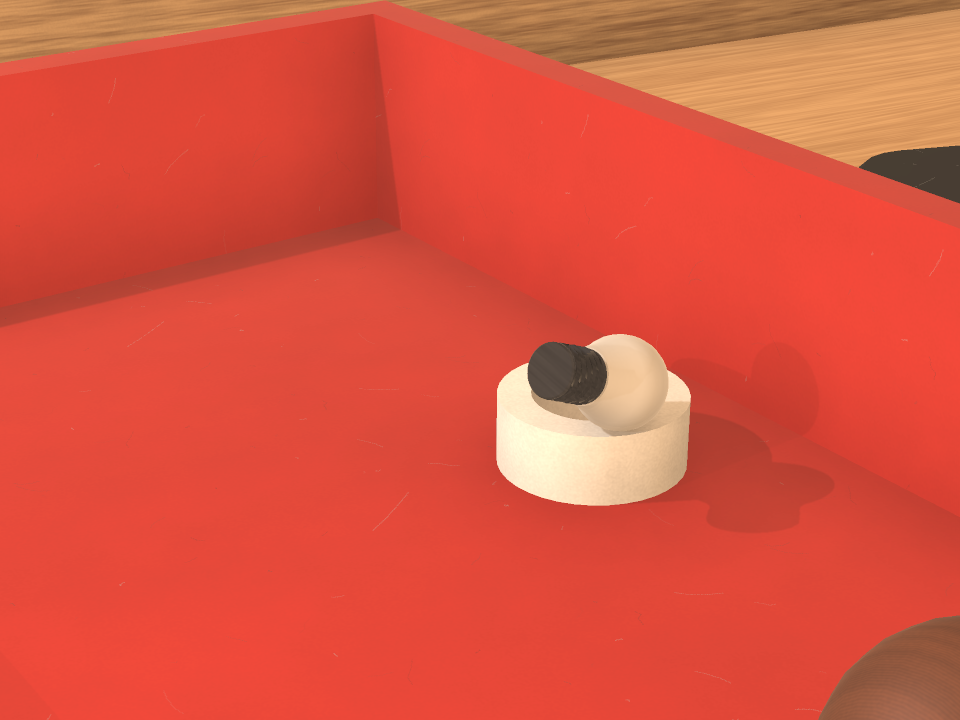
Between the spot at pixel [302, 485] and the spot at pixel [440, 675], the nearer to the camera turns out to be the spot at pixel [440, 675].
Comparing how far the bulb @ [603, 379] and the spot at pixel [215, 252] are from the camera, the farther is the spot at pixel [215, 252].
The distance separating the bulb @ [603, 379] and the spot at pixel [215, 252] is roughly 0.216 metres.
Measured point to point, the spot at pixel [461, 624] and the spot at pixel [582, 389] are 0.062 metres apart.
